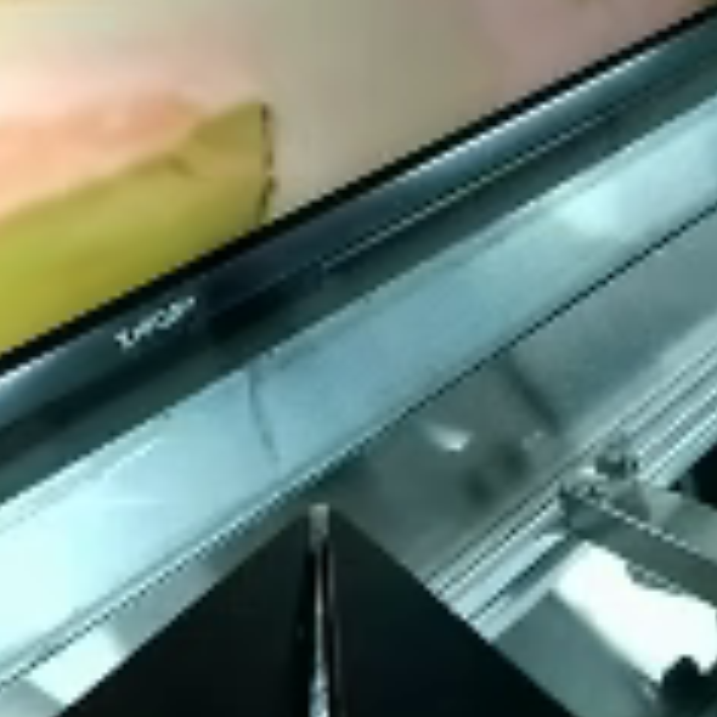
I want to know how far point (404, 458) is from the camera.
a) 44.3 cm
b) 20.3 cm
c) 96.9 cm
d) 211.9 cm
a
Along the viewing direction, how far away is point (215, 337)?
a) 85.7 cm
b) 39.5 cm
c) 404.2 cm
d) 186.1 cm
b
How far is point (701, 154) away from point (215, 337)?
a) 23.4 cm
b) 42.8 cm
a
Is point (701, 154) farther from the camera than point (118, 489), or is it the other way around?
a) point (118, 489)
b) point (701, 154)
b
